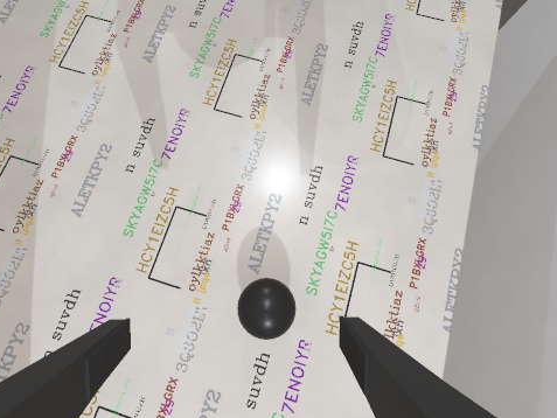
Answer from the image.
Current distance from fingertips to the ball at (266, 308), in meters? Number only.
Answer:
0.047
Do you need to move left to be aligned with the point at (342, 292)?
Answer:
No
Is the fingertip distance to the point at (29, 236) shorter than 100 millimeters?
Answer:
No
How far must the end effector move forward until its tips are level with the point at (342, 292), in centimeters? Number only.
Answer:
8.1
